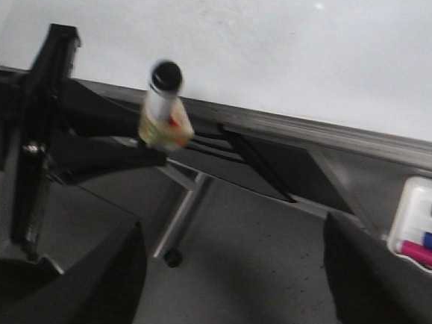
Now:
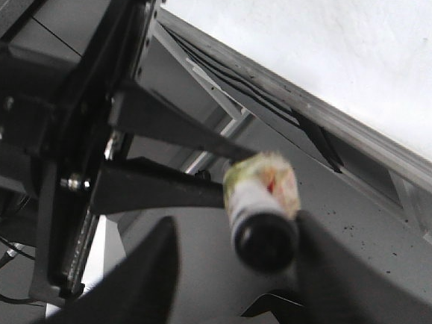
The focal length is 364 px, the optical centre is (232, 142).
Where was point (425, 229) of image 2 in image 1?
[379, 229]
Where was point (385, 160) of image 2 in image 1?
[298, 134]
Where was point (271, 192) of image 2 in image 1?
moved
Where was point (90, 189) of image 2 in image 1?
moved
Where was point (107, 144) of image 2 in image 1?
moved
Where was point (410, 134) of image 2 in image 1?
[308, 107]
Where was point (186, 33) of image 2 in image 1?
[121, 97]
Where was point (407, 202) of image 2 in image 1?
[351, 200]
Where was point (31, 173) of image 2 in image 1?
moved
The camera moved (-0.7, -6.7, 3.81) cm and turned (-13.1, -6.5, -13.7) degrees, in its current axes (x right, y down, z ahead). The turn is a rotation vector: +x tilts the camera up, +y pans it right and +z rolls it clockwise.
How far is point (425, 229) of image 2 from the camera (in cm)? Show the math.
Same point in image 1: (379, 229)
Lens distortion: small
With the camera's turn undone = (379, 229) rotated by (13.1, 6.5, 13.7) degrees = (407, 184)
Shift in y = 184 − 229 = -45 px
Pixels from centre = 184 − 142 = 42 px
Depth = (focal length × move down − pixels from centre × move ahead) / shift = (364 × (-6.7) − 42 × 3.81) / (-45) = (-2438.8 − 160.02) / (-45) = -2598.82 / (-45) = 57.8 cm
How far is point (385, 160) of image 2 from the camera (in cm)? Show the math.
Same point in image 1: (298, 134)
Lens distortion: small
With the camera's turn undone = (298, 134) rotated by (13.1, 6.5, 13.7) degrees = (354, 70)
Shift in y = 70 − 160 = -90 px
Pixels from centre = 70 − 142 = -72 px
Depth = (focal length × move down − pixels from centre × move ahead) / shift = (364 × (-6.7) − (-72) × 3.81) / (-90) = (-2438.8 − (-274.32)) / (-90) = -2164.48 / (-90) = 24.0 cm
